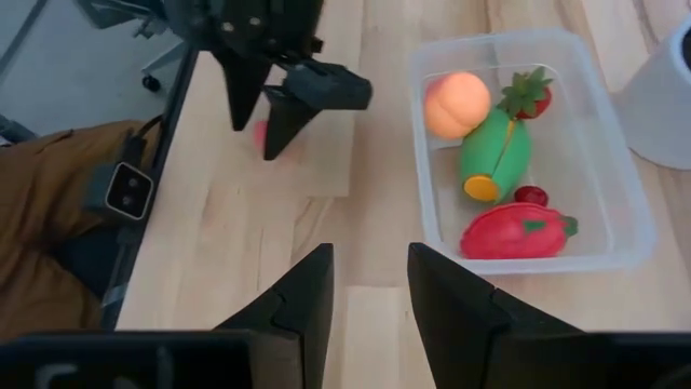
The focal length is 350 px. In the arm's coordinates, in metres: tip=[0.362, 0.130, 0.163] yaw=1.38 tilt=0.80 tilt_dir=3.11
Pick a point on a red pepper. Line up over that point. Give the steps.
Red pepper: at (516, 231)
Where the gripper would land: (395, 316)
Error right in the image ≈ 0.084 m
Error up in the image ≈ 0.047 m
Image right, in the arm's axes = (cos(yaw), sin(yaw)) = (cos(1.38), sin(1.38)) = (0.190, 0.982)
Image up, in the arm's axes = (-sin(yaw), cos(yaw)) = (-0.982, 0.190)
Move = error right × image right + error up × image up = 0.084 × (0.190, 0.982) + 0.047 × (-0.982, 0.190) = (-0.030, 0.091) m
Goal = tip + move = (0.362, 0.130) + (-0.030, 0.091) = (0.332, 0.221) m
Length of the move = √((-0.030)² + 0.091²) = 0.096 m
Lined up to begin with (within 0.02 m)? 0.096 ≥ 0.02, so no
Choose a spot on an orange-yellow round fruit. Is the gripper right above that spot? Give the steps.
Orange-yellow round fruit: at (458, 104)
Where the gripper would land: (395, 316)
Error right in the image ≈ 0.055 m
Error up in the image ≈ 0.137 m
Image right, in the arm's axes = (cos(yaw), sin(yaw)) = (cos(1.38), sin(1.38)) = (0.190, 0.982)
Image up, in the arm's axes = (-sin(yaw), cos(yaw)) = (-0.982, 0.190)
Move = error right × image right + error up × image up = 0.055 × (0.190, 0.982) + 0.137 × (-0.982, 0.190) = (-0.124, 0.080) m
Goal = tip + move = (0.362, 0.130) + (-0.124, 0.080) = (0.238, 0.210) m
Length of the move = √((-0.124)² + 0.080²) = 0.148 m
Lined up (within 0.02 m)? 0.148 ≥ 0.02, so no
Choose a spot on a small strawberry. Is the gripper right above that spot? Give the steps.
Small strawberry: at (529, 95)
Where the gripper would land: (395, 316)
Error right in the image ≈ 0.111 m
Error up in the image ≈ 0.150 m
Image right, in the arm's axes = (cos(yaw), sin(yaw)) = (cos(1.38), sin(1.38)) = (0.190, 0.982)
Image up, in the arm's axes = (-sin(yaw), cos(yaw)) = (-0.982, 0.190)
Move = error right × image right + error up × image up = 0.111 × (0.190, 0.982) + 0.150 × (-0.982, 0.190) = (-0.126, 0.138) m
Goal = tip + move = (0.362, 0.130) + (-0.126, 0.138) = (0.236, 0.268) m
Length of the move = √((-0.126)² + 0.138²) = 0.187 m
Lined up (within 0.02 m)? 0.187 ≥ 0.02, so no
